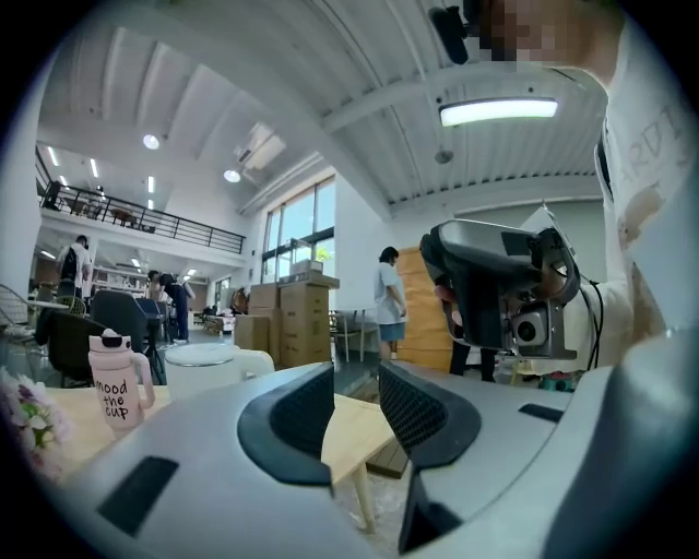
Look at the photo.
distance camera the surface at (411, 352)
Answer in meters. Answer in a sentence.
The distance between the lens and the surface at (411, 352) is 2.53 meters.
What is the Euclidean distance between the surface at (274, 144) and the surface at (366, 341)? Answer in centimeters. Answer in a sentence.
The straight-line distance between the surface at (274, 144) and the surface at (366, 341) is 561 centimeters.
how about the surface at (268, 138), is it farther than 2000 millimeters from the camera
yes
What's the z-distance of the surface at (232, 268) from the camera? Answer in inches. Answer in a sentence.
The surface at (232, 268) sits 228 inches from the camera.
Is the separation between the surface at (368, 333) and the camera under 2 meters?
no
